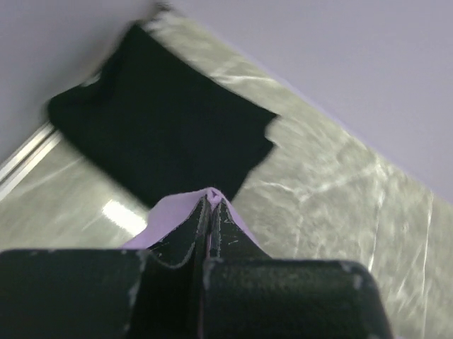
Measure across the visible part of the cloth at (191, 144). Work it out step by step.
Actual span ≈ 23.0 cm
Edge pixels: (100, 72), (241, 184)
Span in pixels = √((241 − 100)² + (184 − 72)²) = 180 px
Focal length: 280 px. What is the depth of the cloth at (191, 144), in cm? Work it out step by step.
Distance = focal length × actual span / span in pixels = 280 × 23.0 / 180 = 35.8 cm
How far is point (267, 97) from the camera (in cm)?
45.3
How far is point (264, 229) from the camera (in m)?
0.387
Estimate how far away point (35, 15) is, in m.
0.274
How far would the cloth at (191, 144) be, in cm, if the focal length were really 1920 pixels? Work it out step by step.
Distance = focal length × actual span / span in pixels = 1920 × 23.0 / 180 = 245.3 cm
